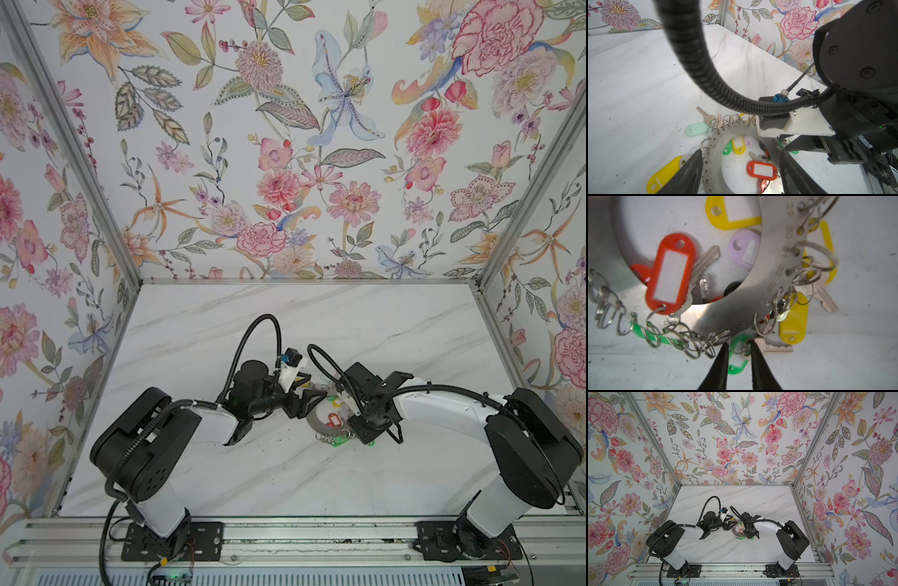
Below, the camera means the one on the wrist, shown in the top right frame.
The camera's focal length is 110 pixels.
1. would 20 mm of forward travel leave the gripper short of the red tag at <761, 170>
Yes
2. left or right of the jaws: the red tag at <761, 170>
Going by the photo, right.
